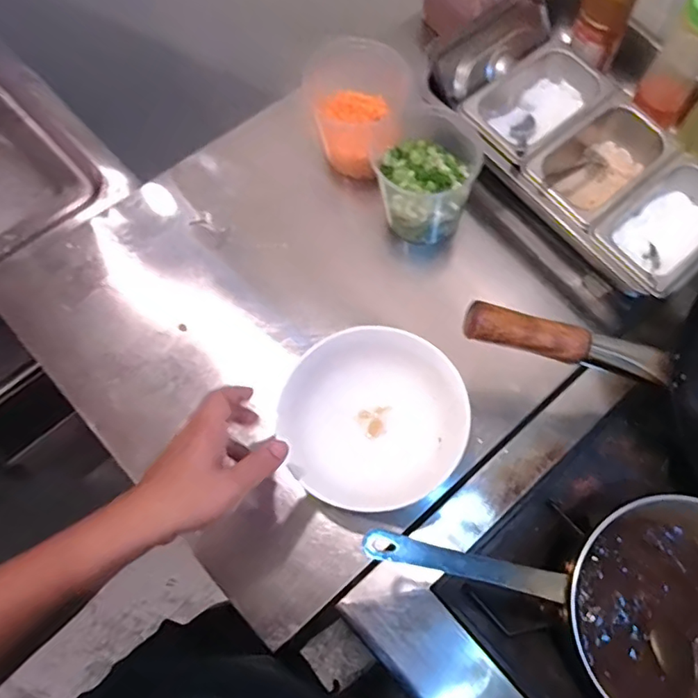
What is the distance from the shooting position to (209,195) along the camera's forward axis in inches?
28.11

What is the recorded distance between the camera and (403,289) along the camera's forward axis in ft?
2.26

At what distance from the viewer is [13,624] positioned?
0.36 m

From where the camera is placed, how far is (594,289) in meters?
0.61

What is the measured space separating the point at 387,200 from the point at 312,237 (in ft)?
0.43

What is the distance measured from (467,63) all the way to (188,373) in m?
0.47

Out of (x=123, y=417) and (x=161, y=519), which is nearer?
(x=161, y=519)

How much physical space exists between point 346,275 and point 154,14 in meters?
0.81

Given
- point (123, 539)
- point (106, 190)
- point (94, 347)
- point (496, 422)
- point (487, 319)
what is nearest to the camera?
point (123, 539)

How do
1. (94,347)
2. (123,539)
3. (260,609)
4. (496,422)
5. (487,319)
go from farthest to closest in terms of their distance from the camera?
(94,347), (496,422), (260,609), (487,319), (123,539)

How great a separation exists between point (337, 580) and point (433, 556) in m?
0.15

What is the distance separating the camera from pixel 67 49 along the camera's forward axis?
43.80 inches

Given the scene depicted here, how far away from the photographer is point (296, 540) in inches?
21.05

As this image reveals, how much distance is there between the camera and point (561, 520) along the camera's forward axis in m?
0.52

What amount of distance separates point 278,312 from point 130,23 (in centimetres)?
87.5

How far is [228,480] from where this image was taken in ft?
1.35

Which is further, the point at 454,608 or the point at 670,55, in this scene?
the point at 670,55

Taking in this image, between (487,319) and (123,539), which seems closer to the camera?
(123,539)

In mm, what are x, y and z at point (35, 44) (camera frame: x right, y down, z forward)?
(-515, -509, 1083)

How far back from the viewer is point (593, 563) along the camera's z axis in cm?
46.8

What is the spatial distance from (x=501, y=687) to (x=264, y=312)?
45.6 centimetres

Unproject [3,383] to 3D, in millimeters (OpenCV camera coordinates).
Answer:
(-499, 58, 902)

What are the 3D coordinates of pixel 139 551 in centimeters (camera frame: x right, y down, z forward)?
(-13.8, 13.9, 38.4)
